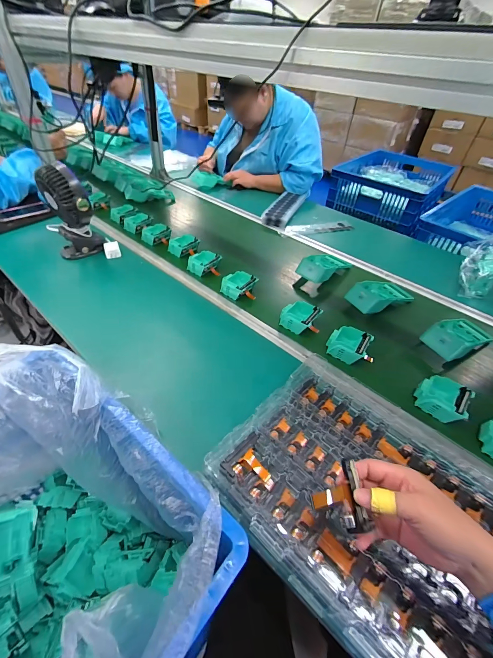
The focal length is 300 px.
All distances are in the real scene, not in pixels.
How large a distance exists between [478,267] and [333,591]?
931mm

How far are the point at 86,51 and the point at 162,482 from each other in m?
0.925

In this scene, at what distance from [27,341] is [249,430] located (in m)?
1.592

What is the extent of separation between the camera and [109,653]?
0.283 m

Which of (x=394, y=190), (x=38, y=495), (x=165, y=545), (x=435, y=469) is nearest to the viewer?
(x=435, y=469)

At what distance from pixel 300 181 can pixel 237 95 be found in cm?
43.7

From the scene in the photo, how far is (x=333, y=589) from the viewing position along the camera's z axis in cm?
34.5

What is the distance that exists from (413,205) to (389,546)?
65.42 inches

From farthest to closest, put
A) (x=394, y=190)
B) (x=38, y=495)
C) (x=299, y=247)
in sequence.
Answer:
1. (x=394, y=190)
2. (x=299, y=247)
3. (x=38, y=495)

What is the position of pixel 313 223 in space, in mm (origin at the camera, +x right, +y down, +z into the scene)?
(268, -421, 1189)

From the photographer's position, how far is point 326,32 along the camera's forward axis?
0.367 m

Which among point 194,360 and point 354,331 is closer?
point 354,331

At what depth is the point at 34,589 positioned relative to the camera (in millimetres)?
534

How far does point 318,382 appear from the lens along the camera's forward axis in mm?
537

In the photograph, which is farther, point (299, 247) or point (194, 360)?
point (299, 247)

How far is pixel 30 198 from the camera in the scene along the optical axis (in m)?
1.121

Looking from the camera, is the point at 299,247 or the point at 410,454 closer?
the point at 410,454

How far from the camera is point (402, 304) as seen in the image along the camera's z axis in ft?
2.730

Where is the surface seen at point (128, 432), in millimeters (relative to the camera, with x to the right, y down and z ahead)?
(-174, 152, 439)

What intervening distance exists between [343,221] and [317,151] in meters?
0.392

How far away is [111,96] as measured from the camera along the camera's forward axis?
1873 mm

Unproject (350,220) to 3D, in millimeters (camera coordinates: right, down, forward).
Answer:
(428, -443, 1219)

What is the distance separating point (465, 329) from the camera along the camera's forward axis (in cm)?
73.6
